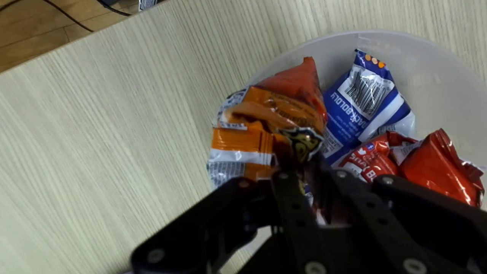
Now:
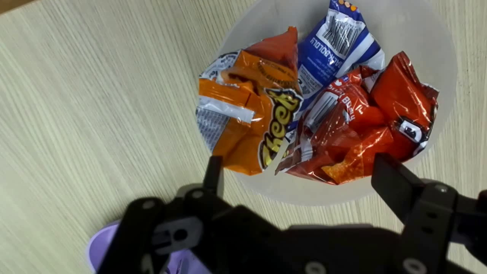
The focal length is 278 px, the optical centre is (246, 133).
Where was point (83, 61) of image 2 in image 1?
[84, 114]
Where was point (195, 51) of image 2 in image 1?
[197, 101]
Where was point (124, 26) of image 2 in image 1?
[124, 79]
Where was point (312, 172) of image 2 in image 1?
hidden
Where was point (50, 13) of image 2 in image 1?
[51, 70]
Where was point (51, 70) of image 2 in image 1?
[52, 124]
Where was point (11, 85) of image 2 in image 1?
[14, 139]
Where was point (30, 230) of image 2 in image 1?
out of view
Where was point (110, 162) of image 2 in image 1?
[113, 215]
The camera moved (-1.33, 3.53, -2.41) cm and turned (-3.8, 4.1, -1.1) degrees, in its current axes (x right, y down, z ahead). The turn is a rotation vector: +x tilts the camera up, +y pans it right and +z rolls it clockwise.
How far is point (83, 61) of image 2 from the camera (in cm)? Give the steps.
In image 1: (84, 114)
Lens distortion: small
With the camera's turn undone = (84, 114) rotated by (3.8, -4.1, 1.1) degrees = (55, 91)
Shift in y = 91 - 61 = 30 px
Pixels from centre = 91 - 133 = -42 px
Depth = (focal length × move down - pixels from centre × move ahead) / shift = (278 × 3.53 - (-42) × (-2.41)) / 30 = (981.34 - 101.22) / 30 = 880.12 / 30 = 29.3 cm
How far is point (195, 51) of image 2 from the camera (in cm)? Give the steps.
In image 1: (197, 101)
Lens distortion: small
With the camera's turn undone = (197, 101) rotated by (3.8, -4.1, 1.1) degrees = (176, 80)
Shift in y = 80 - 51 = 29 px
Pixels from centre = 80 - 133 = -53 px
Depth = (focal length × move down - pixels from centre × move ahead) / shift = (278 × 3.53 - (-53) × (-2.41)) / 29 = (981.34 - 127.73) / 29 = 853.61 / 29 = 29.4 cm
